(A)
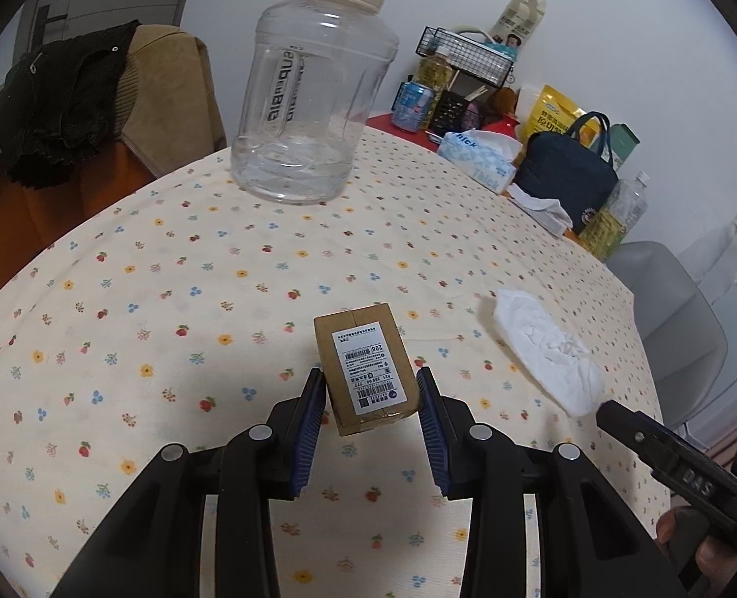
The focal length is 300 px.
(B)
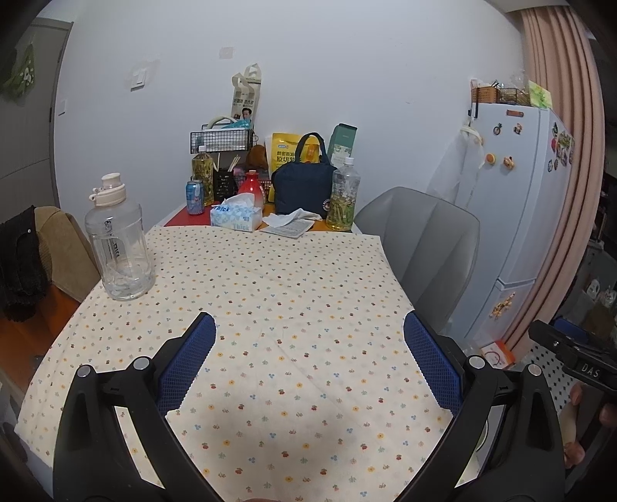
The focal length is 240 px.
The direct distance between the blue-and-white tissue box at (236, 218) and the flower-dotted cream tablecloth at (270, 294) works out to 30 cm.
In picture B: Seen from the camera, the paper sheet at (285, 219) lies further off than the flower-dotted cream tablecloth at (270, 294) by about 33 cm.
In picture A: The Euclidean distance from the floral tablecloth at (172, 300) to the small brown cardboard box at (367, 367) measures 12 cm.
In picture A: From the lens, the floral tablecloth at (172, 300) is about 15 cm away.
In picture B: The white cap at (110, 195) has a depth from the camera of 29 cm.
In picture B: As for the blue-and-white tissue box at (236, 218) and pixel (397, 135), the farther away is pixel (397, 135).
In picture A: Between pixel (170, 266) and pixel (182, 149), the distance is 27 cm.
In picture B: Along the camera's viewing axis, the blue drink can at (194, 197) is 73 cm out.
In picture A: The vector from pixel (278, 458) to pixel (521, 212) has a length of 53 cm.
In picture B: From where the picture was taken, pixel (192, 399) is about 23 cm away.
